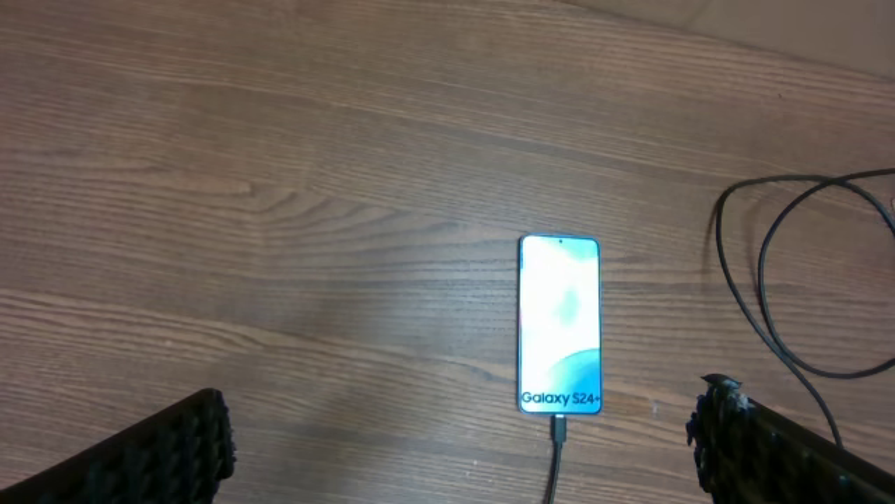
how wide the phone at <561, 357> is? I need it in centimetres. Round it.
7
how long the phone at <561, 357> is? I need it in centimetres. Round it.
16
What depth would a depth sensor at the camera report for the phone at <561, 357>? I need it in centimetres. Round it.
40
